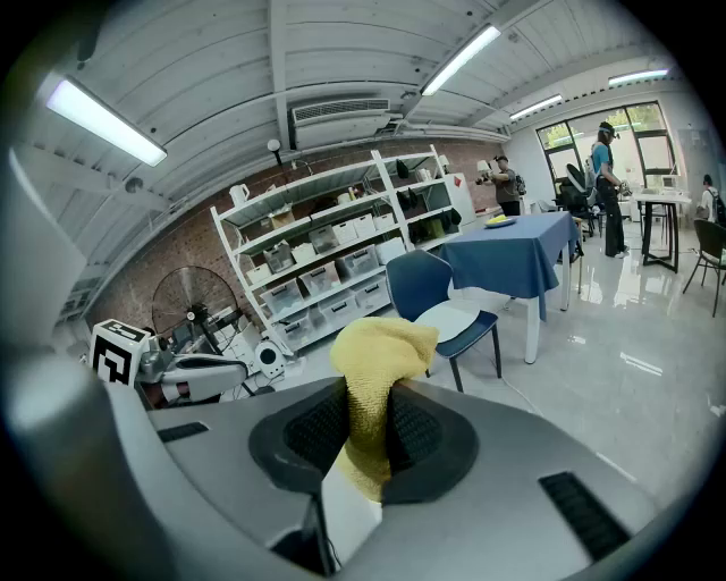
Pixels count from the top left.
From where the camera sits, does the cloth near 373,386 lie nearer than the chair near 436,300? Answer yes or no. Yes
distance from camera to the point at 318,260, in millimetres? 1992 mm
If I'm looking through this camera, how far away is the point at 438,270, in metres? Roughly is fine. 1.02 m
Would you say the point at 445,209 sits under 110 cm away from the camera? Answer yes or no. No
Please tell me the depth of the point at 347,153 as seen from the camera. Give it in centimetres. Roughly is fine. 224 cm
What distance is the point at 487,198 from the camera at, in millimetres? 3154 mm
